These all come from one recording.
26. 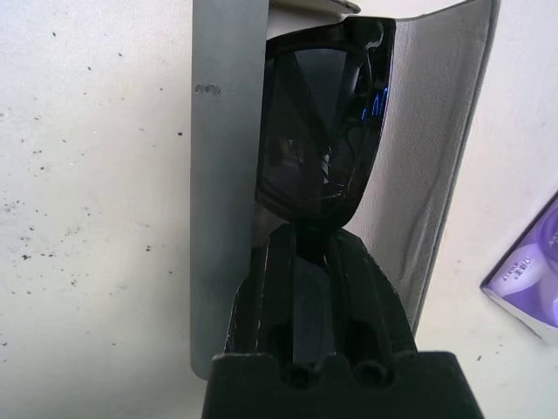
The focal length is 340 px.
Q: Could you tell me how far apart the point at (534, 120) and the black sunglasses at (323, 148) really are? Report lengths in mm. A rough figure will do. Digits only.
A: 154
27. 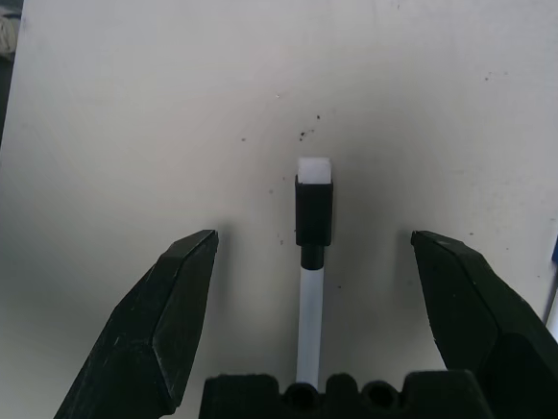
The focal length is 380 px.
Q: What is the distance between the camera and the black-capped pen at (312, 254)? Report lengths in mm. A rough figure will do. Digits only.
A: 146
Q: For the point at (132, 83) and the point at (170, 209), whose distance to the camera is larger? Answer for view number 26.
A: point at (170, 209)
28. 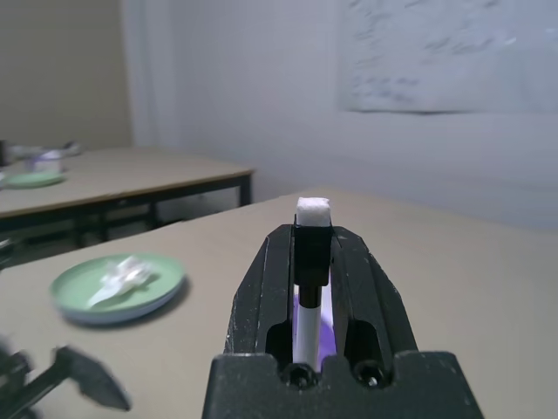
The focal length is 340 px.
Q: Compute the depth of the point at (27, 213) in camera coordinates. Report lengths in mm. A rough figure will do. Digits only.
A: 1063
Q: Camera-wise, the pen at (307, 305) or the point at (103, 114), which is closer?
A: pen at (307, 305)
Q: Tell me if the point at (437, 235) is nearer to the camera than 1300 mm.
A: Yep.
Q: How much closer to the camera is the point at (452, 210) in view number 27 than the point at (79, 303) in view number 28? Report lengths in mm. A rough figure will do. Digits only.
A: 351
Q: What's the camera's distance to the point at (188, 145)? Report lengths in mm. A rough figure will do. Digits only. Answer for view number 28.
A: 2782
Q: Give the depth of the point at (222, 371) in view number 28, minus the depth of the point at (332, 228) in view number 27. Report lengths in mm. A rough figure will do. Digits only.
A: -82
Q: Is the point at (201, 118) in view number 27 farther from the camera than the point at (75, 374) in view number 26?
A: Nope.
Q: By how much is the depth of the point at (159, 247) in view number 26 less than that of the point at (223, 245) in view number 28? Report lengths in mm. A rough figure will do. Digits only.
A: 619
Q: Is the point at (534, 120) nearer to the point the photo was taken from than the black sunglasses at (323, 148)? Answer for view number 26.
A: Nope.
